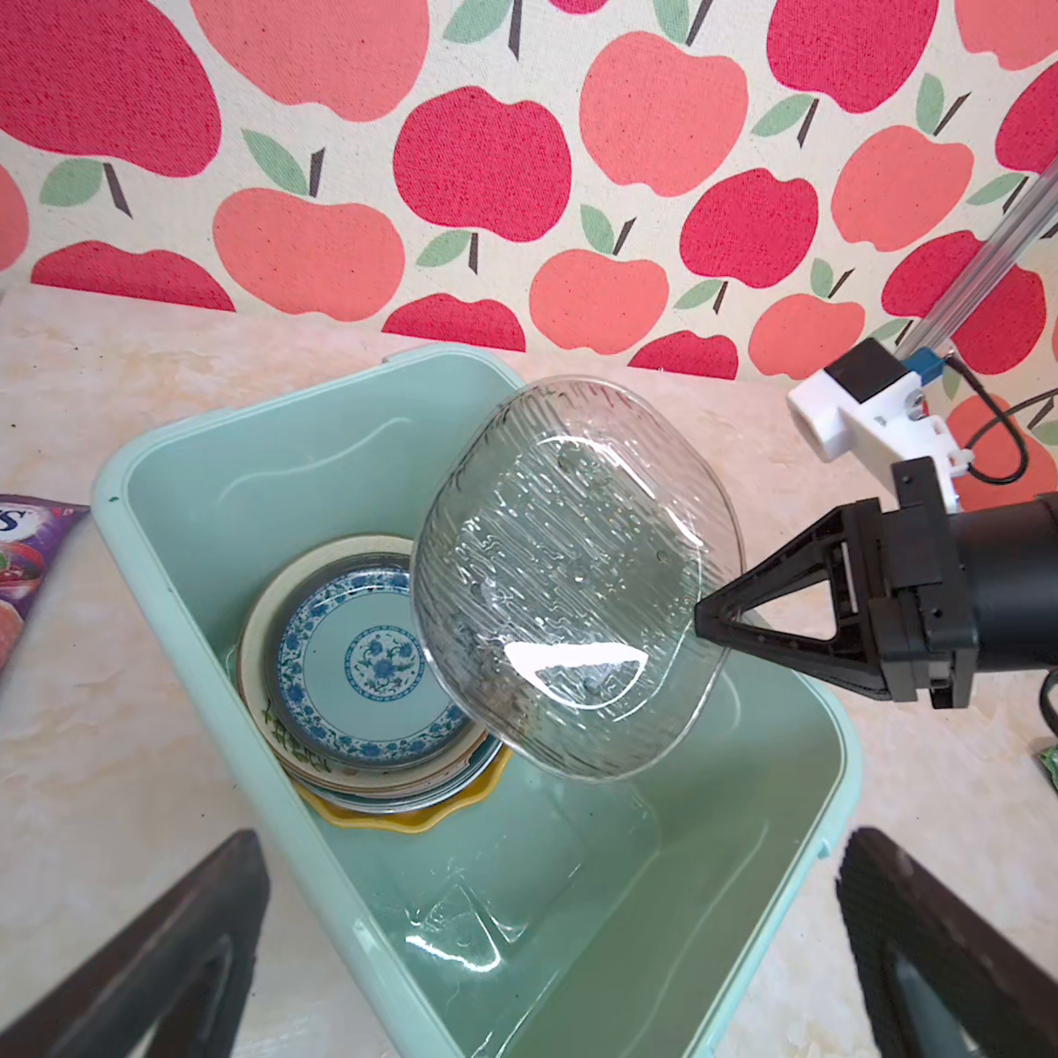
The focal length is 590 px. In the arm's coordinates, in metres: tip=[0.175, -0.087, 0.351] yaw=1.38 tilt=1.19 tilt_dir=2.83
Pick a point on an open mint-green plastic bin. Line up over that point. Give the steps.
Open mint-green plastic bin: at (127, 477)
Where the gripper would land: (388, 1010)
Error right in the image: about -0.166 m
Error up in the image: about 0.178 m
Image right, in the arm's axes = (cos(yaw), sin(yaw)) = (cos(1.38), sin(1.38)) = (0.190, 0.982)
Image up, in the arm's axes = (-sin(yaw), cos(yaw)) = (-0.982, 0.190)
Move = error right * image right + error up * image up = -0.166 * (0.190, 0.982) + 0.178 * (-0.982, 0.190) = (-0.206, -0.129) m
Goal = tip + move = (0.175, -0.087) + (-0.206, -0.129) = (-0.031, -0.216) m
Length of the move = sqrt((-0.206)^2 + (-0.129)^2) = 0.243 m
Already lined up (within 0.02 m)? 0.243 >= 0.02, so no
